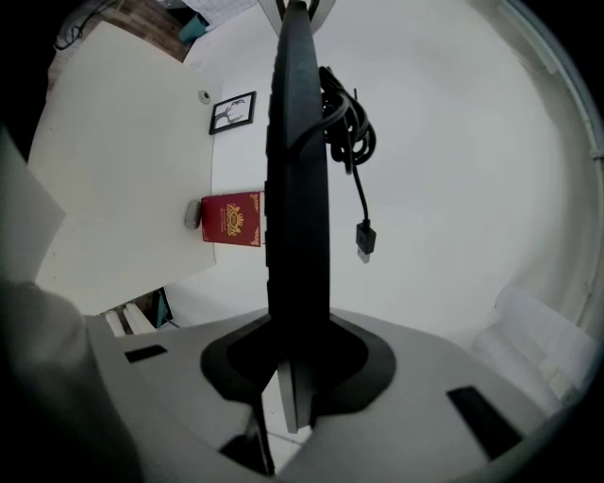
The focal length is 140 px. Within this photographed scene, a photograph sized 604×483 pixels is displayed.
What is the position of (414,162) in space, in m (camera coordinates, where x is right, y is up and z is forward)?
(0.334, 0.227, 0.328)

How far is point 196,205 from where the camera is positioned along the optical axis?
1.488 ft

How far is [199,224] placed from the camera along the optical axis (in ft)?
1.562

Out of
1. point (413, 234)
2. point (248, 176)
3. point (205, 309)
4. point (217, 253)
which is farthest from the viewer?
point (205, 309)

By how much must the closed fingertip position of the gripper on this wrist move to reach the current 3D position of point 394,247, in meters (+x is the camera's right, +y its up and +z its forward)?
(0.283, 0.028, 0.280)

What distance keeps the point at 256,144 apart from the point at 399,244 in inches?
22.95

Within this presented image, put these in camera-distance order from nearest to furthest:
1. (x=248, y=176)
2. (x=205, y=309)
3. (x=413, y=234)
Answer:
(x=413, y=234)
(x=248, y=176)
(x=205, y=309)

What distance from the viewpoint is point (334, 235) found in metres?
0.428

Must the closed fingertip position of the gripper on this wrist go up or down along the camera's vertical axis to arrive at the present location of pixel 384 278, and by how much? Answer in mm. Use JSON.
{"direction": "down", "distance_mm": 73}

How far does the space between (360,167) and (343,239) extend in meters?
0.220

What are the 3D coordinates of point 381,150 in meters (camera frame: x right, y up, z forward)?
(0.235, 0.262, 0.349)

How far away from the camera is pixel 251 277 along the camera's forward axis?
53.7 cm

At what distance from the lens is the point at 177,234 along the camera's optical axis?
1.305ft

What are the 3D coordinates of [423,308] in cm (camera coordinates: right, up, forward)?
(42.5, -24.2, 38.3)

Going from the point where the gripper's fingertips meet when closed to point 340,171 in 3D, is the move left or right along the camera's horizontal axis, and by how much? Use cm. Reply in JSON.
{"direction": "right", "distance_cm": 12.0}

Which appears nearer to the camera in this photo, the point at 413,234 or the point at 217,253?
the point at 413,234

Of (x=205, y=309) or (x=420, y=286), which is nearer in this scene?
(x=420, y=286)

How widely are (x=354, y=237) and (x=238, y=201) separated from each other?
386mm

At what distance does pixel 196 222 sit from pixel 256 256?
25.9 centimetres

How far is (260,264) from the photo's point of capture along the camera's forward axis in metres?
0.515

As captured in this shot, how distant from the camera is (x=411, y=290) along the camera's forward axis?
1.271 ft

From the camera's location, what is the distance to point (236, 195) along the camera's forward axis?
0.438 meters

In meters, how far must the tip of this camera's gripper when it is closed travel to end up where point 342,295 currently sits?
0.400

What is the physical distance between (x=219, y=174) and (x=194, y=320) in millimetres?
914

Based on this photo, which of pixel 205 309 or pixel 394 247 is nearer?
pixel 394 247

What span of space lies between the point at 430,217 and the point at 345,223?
26.7cm

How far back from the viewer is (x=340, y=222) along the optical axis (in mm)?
417
